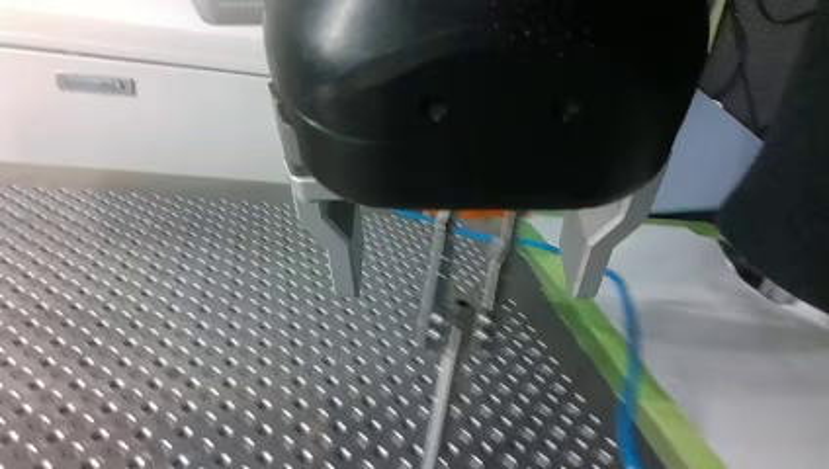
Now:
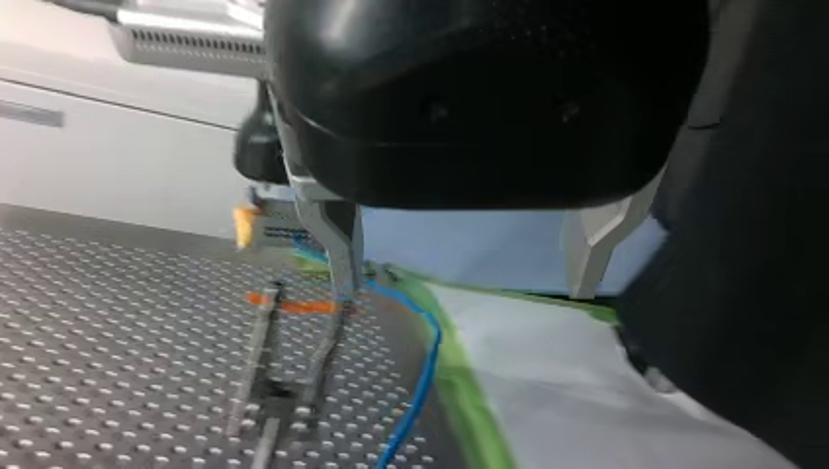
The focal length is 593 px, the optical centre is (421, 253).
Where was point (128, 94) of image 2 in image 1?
[195, 55]
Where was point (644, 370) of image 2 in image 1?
[758, 283]
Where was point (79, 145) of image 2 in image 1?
[155, 112]
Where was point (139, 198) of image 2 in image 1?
[218, 159]
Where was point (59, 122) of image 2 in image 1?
[133, 90]
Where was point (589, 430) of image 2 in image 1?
[718, 345]
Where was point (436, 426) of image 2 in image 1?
[567, 349]
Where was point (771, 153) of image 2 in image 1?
out of view
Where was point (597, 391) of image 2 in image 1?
[716, 307]
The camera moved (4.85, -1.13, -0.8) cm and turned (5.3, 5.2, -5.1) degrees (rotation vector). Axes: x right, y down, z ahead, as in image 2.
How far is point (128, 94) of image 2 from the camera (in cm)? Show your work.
In image 1: (195, 55)
Lens distortion: small
With the camera's turn undone = (195, 55) rotated by (-5.3, -5.2, 5.1) degrees = (155, 86)
Disparity in x = 155 - 128 = 27 px
Pixels from centre = 155 - 421 = -266 px
Depth = (focal length * move right - pixels from centre * move ahead) / disparity = (593 * 4.85 - (-266) * (-0.8)) / 27 = (2876.05 - 212.8) / 27 = 2663.25 / 27 = 98.6 cm
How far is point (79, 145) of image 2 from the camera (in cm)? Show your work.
In image 1: (155, 112)
Lens distortion: small
With the camera's turn undone = (155, 112) rotated by (-5.3, -5.2, 5.1) degrees = (105, 138)
Disparity in x = 105 - 79 = 26 px
Pixels from centre = 105 - 421 = -316 px
Depth = (focal length * move right - pixels from centre * move ahead) / disparity = (593 * 4.85 - (-316) * (-0.8)) / 26 = (2876.05 - 252.8) / 26 = 2623.25 / 26 = 100.9 cm
